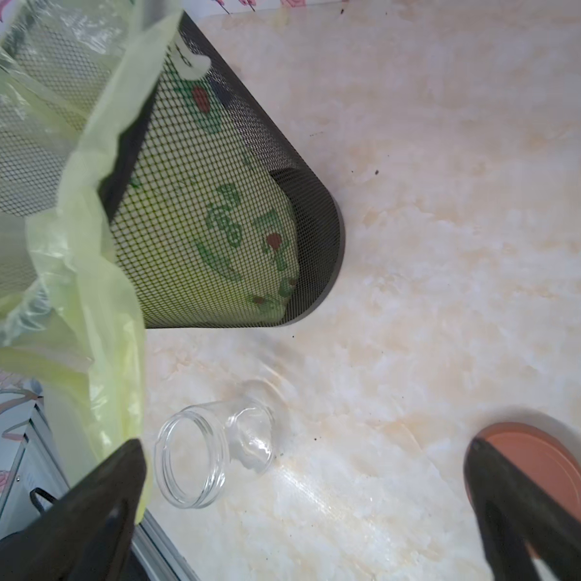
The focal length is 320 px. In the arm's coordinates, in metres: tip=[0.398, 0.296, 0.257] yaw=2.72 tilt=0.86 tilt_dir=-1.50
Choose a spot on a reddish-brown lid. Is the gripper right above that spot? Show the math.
Reddish-brown lid: at (553, 462)
Spot straight below the gripper: (432, 403)
Offset right in the image ≈ 0.083 m
Offset up in the image ≈ -0.033 m
Image right, in the arm's axes = (cos(yaw), sin(yaw)) = (cos(2.72), sin(2.72)) = (-0.912, 0.409)
Image up, in the arm's axes = (-sin(yaw), cos(yaw)) = (-0.409, -0.912)
Move = offset right × image right + offset up × image up = 0.083 × (-0.912, 0.409) + (-0.033) × (-0.409, -0.912) = (-0.062, 0.064) m
New position = tip + move = (0.398, 0.296) + (-0.062, 0.064) = (0.336, 0.360) m
Distance to move = √((-0.062)² + 0.064²) = 0.089 m
Lined up (within 0.02 m)? 0.089 ≥ 0.02, so no
